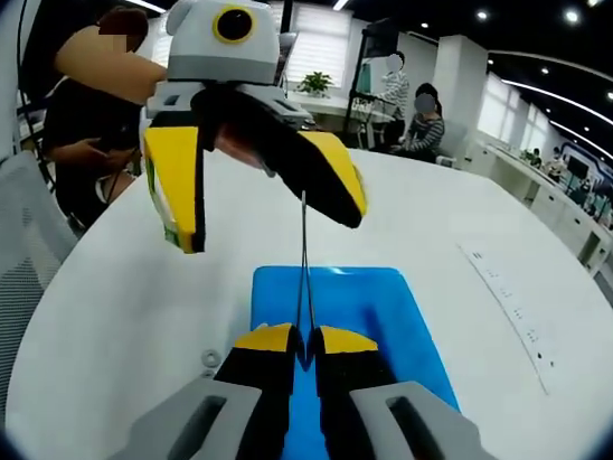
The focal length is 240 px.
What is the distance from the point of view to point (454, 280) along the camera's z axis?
0.856 feet

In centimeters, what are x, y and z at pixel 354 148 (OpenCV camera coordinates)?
(46.7, -79.8, 218.8)

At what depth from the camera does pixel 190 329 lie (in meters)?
0.169

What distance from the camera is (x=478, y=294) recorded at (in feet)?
0.793

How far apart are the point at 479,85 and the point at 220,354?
4.675 metres

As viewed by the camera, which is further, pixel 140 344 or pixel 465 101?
pixel 465 101

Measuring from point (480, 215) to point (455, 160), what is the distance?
68.82 inches

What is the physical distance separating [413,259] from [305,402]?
225mm

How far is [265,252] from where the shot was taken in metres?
0.264

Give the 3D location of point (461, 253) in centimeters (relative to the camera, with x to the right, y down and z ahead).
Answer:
(24.2, 3.9, 31.2)

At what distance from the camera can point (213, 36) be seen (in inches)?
3.92

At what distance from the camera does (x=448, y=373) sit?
157 mm

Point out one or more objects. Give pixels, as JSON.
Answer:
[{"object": "tweezers", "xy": [304, 271]}]

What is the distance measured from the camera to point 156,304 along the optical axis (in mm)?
179

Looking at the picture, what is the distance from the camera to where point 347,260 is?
0.892 ft

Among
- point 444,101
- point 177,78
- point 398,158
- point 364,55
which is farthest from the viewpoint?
point 444,101

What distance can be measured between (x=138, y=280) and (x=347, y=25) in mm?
4698

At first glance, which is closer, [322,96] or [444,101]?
[322,96]
